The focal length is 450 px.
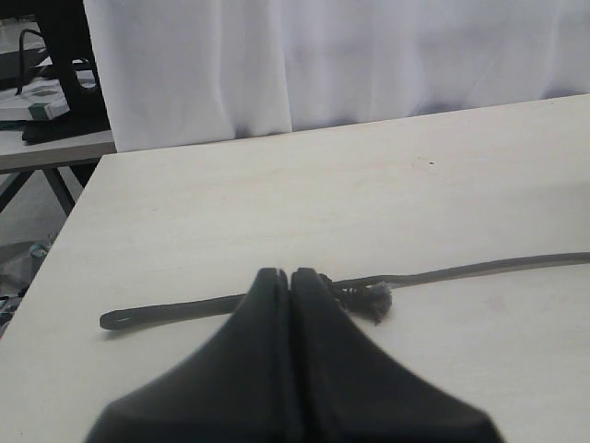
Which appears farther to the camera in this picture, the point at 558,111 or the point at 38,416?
the point at 558,111

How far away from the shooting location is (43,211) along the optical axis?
152.9 cm

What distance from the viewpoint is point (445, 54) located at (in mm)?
649

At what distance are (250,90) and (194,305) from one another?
13.66 inches

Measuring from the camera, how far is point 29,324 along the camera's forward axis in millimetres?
386

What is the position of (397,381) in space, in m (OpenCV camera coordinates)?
(0.015, 0.026, 0.065)

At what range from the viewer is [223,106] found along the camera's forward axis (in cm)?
64.4

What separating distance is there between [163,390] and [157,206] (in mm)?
494

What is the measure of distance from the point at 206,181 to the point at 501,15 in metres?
0.46

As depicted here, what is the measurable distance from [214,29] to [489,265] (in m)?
0.43

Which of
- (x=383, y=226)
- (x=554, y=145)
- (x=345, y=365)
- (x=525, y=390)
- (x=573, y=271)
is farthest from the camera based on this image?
(x=554, y=145)

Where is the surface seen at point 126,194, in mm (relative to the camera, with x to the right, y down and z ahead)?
(-206, -8, 563)

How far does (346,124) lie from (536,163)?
26.1cm

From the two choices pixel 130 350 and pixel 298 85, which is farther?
pixel 298 85

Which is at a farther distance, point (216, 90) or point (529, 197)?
point (216, 90)

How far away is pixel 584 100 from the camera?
27.40 inches

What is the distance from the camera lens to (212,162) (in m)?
0.62

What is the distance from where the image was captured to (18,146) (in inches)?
30.25

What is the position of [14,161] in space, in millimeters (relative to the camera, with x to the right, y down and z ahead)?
(-458, -66, 752)

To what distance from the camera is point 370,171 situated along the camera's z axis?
56.1 centimetres

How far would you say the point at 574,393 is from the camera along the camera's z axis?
0.958ft

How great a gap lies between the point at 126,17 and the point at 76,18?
0.23 metres

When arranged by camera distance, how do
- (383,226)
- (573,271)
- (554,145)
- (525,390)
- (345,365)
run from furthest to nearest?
(554,145) → (383,226) → (573,271) → (525,390) → (345,365)
